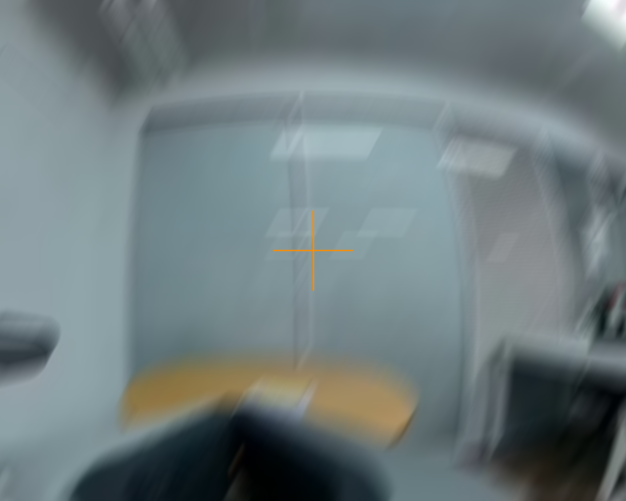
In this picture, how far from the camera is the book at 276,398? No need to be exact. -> 0.7m
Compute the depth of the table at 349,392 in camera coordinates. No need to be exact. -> 0.8m
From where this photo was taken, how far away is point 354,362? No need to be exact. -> 1.5m
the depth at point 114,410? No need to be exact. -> 1.1m
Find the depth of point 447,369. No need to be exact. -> 1.6m
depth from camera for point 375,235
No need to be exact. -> 1.6m
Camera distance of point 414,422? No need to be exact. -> 1.5m
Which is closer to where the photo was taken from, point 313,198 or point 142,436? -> point 142,436
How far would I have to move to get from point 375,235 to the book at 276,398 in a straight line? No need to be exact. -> 1.2m
